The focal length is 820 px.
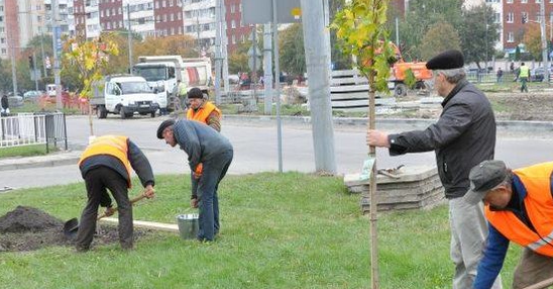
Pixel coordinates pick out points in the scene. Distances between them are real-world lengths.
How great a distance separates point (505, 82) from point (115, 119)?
29676 mm

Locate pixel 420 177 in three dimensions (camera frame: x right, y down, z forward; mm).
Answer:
(1768, 403, 10010)

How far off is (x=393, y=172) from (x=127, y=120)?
27.9m

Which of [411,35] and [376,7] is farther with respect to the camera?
[411,35]

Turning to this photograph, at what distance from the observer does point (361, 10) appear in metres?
5.20

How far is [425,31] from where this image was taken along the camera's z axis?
79574 mm

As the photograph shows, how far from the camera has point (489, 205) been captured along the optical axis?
4515mm

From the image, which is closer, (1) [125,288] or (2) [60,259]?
(1) [125,288]

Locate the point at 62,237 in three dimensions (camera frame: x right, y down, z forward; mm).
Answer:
(-2522, 1097, 9648)

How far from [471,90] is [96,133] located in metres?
25.8

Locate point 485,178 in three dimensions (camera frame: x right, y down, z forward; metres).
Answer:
(1.10, 0.18, 4.29)

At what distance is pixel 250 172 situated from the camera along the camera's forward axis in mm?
15785

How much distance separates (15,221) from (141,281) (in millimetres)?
3859

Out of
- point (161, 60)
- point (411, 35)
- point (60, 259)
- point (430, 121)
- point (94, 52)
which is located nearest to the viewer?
point (60, 259)

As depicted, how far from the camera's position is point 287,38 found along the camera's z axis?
73714 mm

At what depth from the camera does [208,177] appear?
8.64m

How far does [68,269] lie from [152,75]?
39267 millimetres

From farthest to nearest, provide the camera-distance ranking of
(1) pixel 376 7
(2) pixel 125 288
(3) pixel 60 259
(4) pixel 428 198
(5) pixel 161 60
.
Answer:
(5) pixel 161 60
(4) pixel 428 198
(3) pixel 60 259
(2) pixel 125 288
(1) pixel 376 7

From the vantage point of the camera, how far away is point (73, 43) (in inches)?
775

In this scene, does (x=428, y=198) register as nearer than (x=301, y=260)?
No

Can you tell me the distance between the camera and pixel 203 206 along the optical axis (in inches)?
342

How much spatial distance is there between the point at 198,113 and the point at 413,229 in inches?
137

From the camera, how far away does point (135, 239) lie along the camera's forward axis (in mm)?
9331
